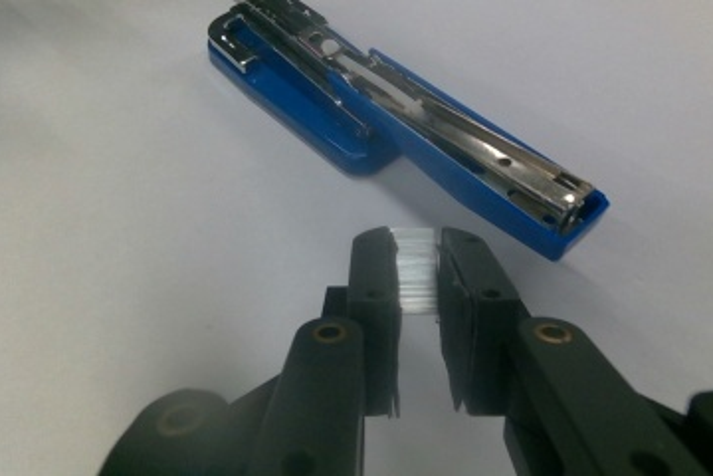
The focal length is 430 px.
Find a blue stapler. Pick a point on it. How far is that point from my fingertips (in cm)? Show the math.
Where the fingertips would meet: at (409, 262), depth: about 11.2 cm
Blue stapler: at (357, 104), depth: about 17.1 cm
Forward = object depth - fingertip depth = 17.1 - 11.2 = 5.9 cm
Right of the fingertips: about -1.6 cm
Down from the fingertips: about -5.9 cm
Straight-line distance = sqrt(forward^2 + right^2 + down^2) = sqrt(5.9^2 + (-1.6)^2 + (-5.9)^2) = 8.5 cm
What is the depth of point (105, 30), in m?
0.260
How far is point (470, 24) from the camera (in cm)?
23.7
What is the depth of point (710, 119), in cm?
18.9
